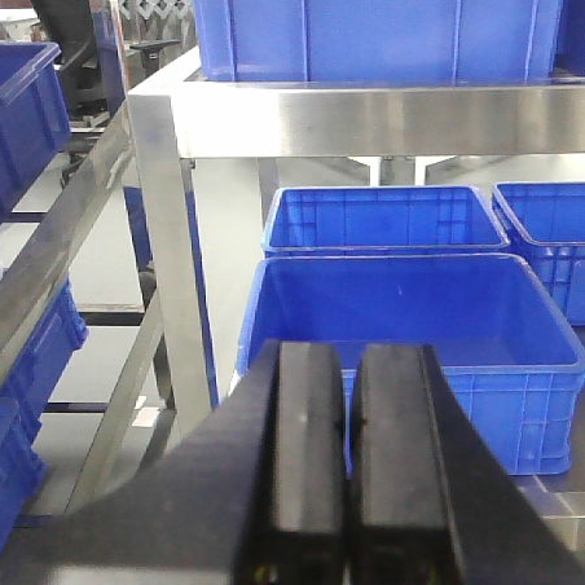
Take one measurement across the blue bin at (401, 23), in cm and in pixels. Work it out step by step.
Physical size ~ 32.0 cm
Edge pixels: (197, 23), (557, 23)
Size in pixels = 557 - 197 = 360 px
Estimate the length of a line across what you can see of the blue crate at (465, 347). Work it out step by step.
Physical size ~ 47.0 cm
Edge pixels: (256, 272), (579, 388)
Size in pixels = sqrt((579 - 256)**2 + (388 - 272)**2) = 343 px
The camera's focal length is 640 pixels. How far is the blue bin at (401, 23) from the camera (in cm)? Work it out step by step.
Distance = focal length * physical size / size in pixels = 640 * 32.0 / 360 = 56.9 cm
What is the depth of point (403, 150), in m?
0.56
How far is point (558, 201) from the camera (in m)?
1.32
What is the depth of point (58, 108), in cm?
117.1
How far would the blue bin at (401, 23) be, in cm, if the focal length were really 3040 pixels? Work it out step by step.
Distance = focal length * physical size / size in pixels = 3040 * 32.0 / 360 = 270.2 cm
